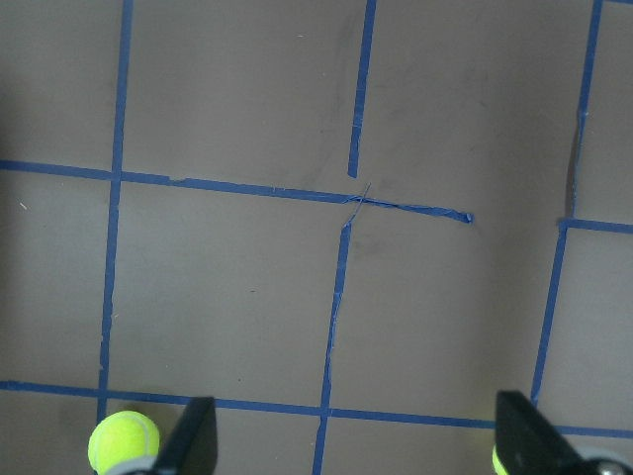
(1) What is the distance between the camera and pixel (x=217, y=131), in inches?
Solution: That's 18.6 inches.
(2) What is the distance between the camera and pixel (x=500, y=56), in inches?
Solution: That's 18.7 inches.
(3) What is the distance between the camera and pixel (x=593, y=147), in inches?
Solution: That's 19.3 inches.
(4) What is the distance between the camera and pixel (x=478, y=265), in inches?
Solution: That's 19.7 inches.
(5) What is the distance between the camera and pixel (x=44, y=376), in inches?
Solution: That's 19.5 inches.
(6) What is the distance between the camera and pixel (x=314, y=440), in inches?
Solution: That's 20.4 inches.
